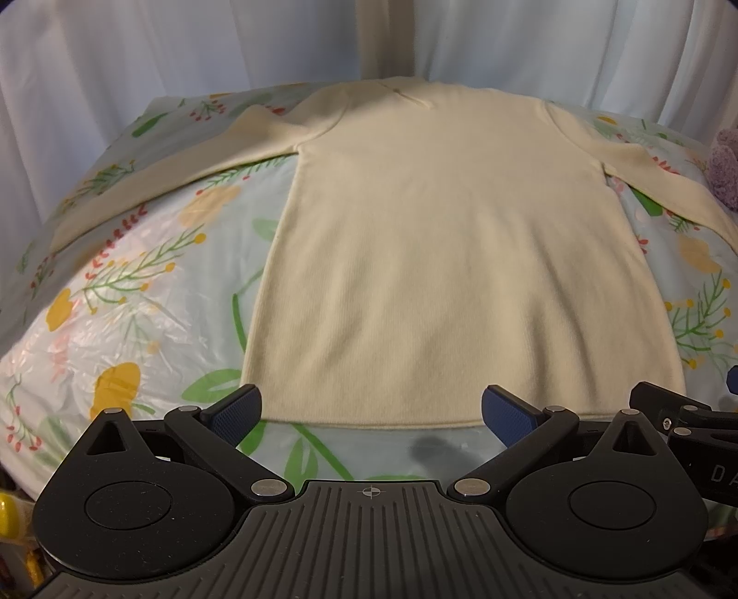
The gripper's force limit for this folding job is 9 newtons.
(1) Range to the floral plastic sheet at (139,286)?
Solution: ~29.3 cm
(2) Which object lies further away from the lens, point (411,160) or point (431,112)?
Solution: point (431,112)
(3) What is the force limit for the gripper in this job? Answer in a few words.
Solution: 9 newtons
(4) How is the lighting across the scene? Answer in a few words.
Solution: Uneven, with soft shadows
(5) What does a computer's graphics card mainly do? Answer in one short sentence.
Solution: It produces the images shown on the screen.
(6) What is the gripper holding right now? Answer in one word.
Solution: Nothing
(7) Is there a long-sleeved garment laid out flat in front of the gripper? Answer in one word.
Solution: Yes
